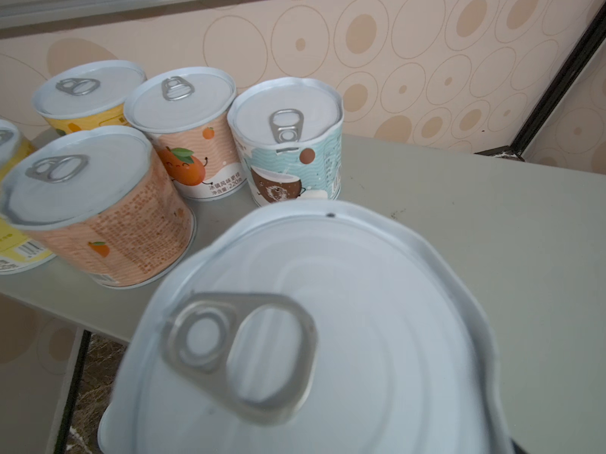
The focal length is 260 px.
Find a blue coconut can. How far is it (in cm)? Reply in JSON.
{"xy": [287, 146], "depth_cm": 14.3}
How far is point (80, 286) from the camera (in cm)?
16.7
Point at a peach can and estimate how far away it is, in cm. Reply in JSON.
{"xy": [184, 129], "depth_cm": 15.6}
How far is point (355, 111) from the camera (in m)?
0.576
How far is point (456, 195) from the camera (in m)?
0.198
